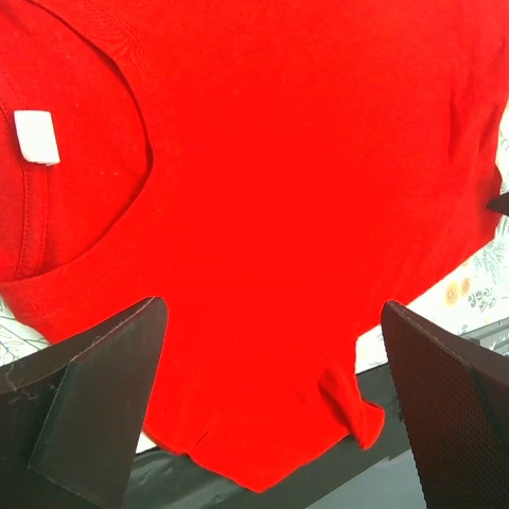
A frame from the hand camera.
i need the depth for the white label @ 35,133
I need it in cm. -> Roughly 20.8 cm
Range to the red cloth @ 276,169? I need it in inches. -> Roughly 12.8 in
